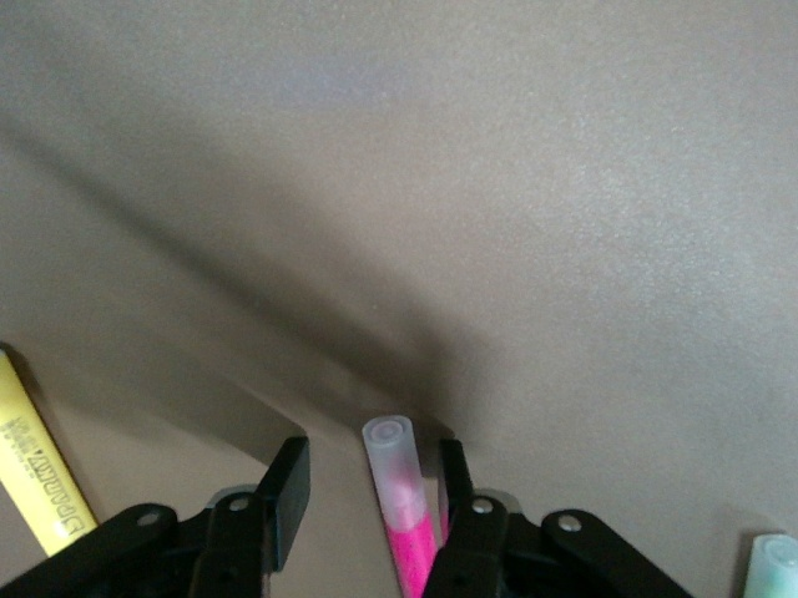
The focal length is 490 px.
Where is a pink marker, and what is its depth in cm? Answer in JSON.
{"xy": [389, 439], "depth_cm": 14.4}
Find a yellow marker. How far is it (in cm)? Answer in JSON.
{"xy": [40, 485], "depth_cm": 15.1}
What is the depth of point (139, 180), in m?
0.123
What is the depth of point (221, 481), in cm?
16.1
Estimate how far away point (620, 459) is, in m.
0.155
